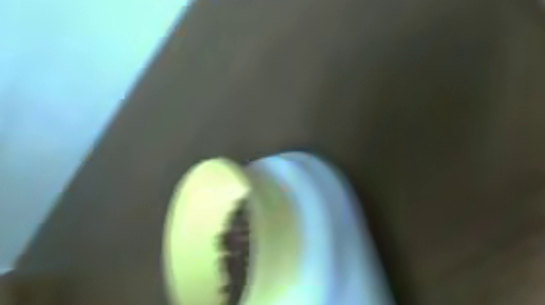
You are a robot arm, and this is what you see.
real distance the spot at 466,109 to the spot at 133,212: 480 mm.
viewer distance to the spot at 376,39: 446 mm.
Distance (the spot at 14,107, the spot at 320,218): 522 mm.
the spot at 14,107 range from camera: 790 mm.
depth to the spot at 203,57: 655 mm.
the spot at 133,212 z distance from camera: 754 mm.
